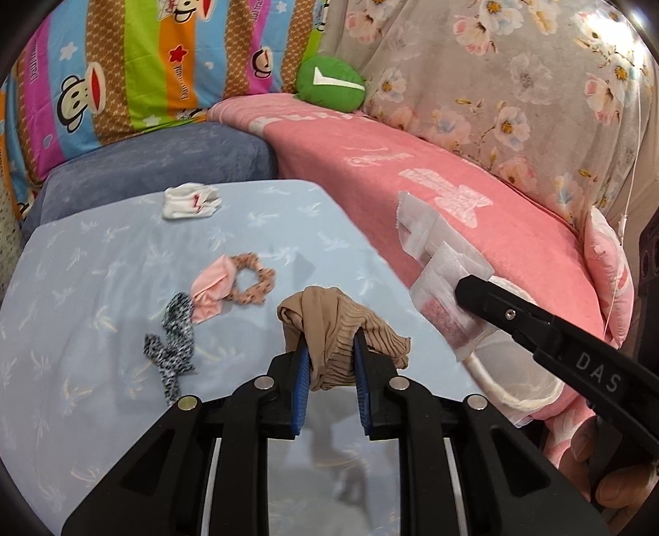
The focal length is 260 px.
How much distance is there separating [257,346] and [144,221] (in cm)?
28.7

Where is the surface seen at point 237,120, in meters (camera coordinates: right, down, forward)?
(-0.324, -0.516, 0.749)

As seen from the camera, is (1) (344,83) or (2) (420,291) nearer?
(2) (420,291)

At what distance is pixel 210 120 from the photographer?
0.820 meters

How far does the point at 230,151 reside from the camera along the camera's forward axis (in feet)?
2.083

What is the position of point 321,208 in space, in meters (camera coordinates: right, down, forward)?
(-0.015, -0.107, 0.452)

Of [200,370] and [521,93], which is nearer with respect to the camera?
[200,370]

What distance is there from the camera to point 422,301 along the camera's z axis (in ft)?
0.491

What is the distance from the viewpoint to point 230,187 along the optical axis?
0.444m

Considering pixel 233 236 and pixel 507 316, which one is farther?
pixel 233 236

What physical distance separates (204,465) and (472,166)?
1093mm

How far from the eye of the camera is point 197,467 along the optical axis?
0.048 meters

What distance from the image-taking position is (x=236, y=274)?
30.0cm

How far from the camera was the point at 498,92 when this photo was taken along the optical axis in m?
0.648

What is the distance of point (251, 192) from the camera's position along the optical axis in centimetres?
44.7

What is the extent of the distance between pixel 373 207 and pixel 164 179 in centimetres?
50.1

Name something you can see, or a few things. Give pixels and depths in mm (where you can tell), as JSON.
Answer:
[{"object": "crumpled tan ribbed fabric wad", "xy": [337, 326], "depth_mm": 112}, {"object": "light-blue palm-print sheet", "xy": [100, 289]}]

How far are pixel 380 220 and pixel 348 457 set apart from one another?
0.455 m
